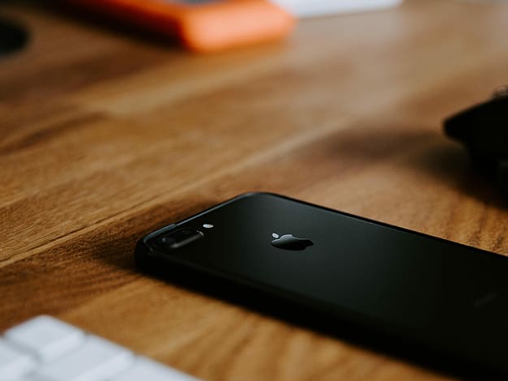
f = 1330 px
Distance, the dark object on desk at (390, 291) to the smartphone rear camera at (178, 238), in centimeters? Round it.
Looks like 8 centimeters.
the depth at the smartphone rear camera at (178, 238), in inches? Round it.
It's 18 inches away.
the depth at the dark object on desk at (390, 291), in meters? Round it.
Roughly 0.43 meters.
